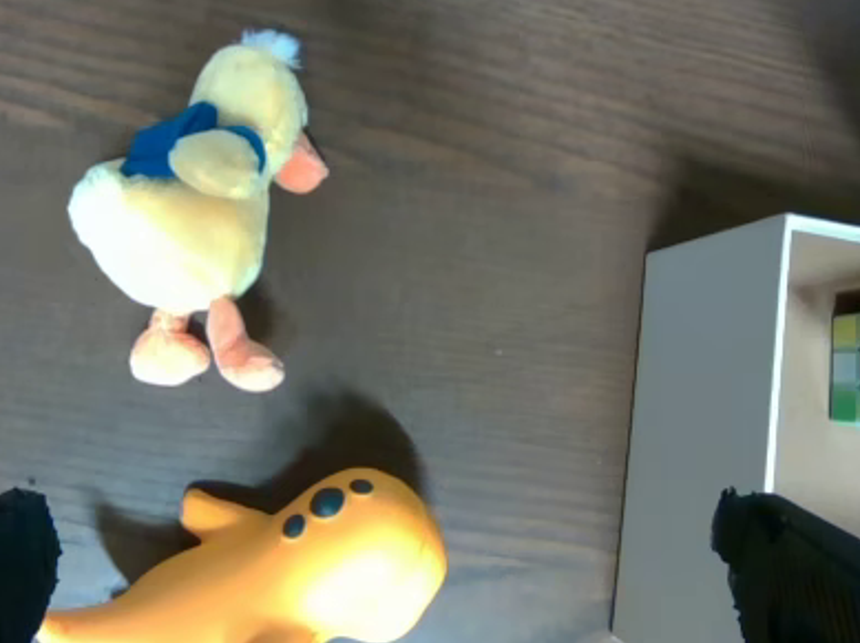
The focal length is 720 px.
Q: Shift the hand to face the yellow toy located at [306, 575]: how much over and up or down (cm)?
A: Needs 2.8 cm left and 14.0 cm down to point at the yellow toy located at [306, 575].
Q: Is the gripper pointing at the plush duck located at [169, 206] tightly enough, meaning within 5 cm? (yes/no)
A: No.
Q: In the direction the gripper is pointing, how far off is the yellow toy located at [306, 575] (cm)?
A: Looks like 11.6 cm.
Q: how far is the plush duck located at [169, 206] in front of gripper along the direction its pointing
Report lengths in cm.
A: Approx. 18.0 cm.
